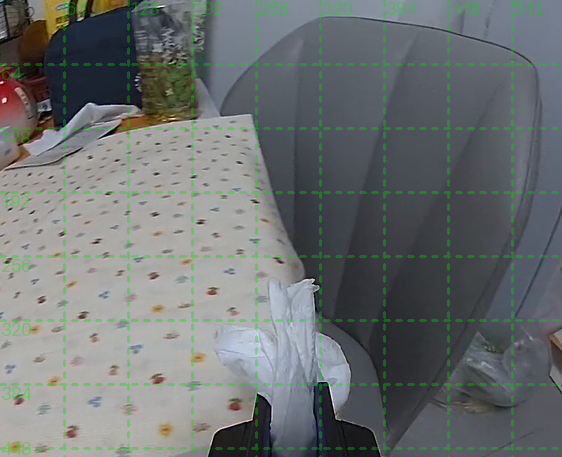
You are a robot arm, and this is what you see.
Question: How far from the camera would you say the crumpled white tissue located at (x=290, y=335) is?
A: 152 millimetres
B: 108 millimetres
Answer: B

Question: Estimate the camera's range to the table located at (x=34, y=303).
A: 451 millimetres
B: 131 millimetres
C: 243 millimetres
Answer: C

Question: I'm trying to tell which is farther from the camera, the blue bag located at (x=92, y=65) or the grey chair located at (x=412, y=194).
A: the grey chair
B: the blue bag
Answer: B

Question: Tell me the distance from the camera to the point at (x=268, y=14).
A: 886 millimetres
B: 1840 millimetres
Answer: A

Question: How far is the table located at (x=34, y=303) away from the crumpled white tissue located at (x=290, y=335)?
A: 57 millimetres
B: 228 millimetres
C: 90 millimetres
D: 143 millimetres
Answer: B

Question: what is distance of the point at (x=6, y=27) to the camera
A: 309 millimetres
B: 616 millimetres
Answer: B

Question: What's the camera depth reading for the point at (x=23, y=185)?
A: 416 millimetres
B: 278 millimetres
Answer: A

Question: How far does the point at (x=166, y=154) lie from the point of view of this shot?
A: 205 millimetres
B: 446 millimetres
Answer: B

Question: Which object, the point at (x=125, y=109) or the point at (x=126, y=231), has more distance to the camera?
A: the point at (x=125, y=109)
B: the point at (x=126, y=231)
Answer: A

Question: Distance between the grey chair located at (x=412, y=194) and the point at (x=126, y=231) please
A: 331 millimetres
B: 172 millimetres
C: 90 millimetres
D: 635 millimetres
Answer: A

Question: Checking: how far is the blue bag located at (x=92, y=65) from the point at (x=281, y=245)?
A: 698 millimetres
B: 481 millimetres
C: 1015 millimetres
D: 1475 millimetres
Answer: B

